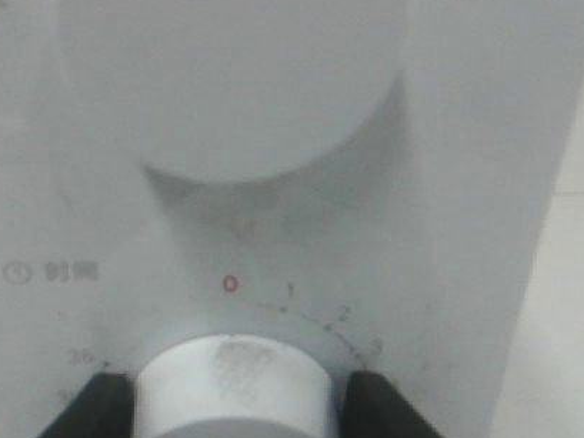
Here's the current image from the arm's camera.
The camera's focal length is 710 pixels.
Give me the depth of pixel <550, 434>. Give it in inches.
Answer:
approximately 10.3 inches
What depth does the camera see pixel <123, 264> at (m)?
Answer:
approximately 0.106 meters
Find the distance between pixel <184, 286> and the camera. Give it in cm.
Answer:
approximately 10.9 centimeters
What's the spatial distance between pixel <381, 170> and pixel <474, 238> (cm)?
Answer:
approximately 2.0 centimeters
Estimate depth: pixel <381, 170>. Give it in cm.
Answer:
approximately 10.1 centimeters
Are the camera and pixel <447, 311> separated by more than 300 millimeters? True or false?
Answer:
false
